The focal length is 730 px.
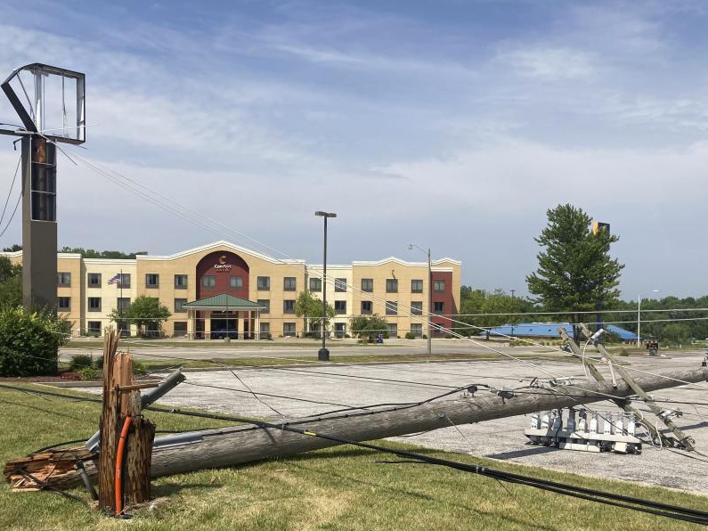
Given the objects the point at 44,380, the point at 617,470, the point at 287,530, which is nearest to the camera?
the point at 287,530

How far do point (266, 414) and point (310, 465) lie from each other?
683 cm

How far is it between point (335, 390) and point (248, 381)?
4412 mm

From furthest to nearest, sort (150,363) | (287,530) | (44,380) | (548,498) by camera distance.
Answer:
(150,363) → (44,380) → (548,498) → (287,530)

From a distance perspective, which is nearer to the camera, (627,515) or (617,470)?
(627,515)

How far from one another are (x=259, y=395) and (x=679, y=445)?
492 inches

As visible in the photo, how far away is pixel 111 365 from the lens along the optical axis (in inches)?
318

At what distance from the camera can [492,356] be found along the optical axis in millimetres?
56460

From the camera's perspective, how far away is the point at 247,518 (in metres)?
8.16

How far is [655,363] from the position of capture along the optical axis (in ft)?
154

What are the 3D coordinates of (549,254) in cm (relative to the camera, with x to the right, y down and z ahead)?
(1886, -106, 6942)

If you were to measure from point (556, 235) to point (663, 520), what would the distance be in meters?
63.2

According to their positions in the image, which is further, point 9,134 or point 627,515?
point 9,134

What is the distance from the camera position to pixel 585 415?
47.6 feet

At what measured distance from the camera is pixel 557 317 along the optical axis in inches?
3055

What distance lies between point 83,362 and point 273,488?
22170 mm

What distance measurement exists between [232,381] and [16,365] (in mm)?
7587

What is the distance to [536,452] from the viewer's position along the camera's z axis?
13.7 meters

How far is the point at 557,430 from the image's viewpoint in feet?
47.0

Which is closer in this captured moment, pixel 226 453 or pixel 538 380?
pixel 226 453

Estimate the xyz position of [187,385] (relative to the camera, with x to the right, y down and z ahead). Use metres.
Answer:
(-5.72, 4.12, 25.18)

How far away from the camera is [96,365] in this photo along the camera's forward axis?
95.7ft

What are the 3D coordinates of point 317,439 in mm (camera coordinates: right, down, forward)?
(-548, 2629, 10989)
